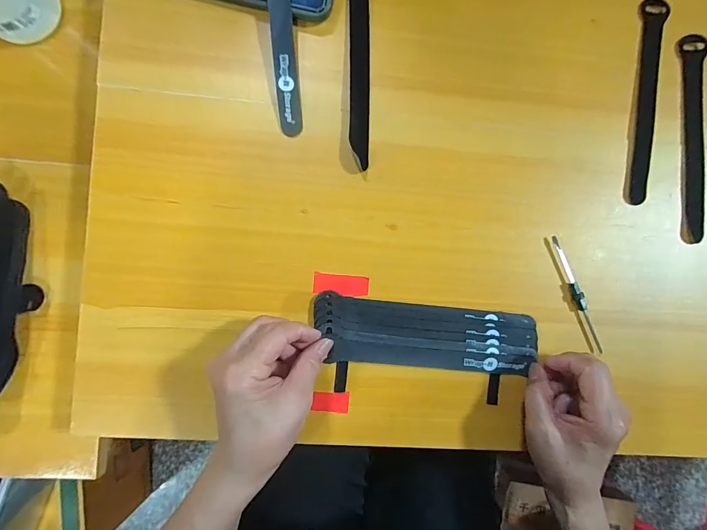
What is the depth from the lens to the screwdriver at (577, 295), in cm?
34.3
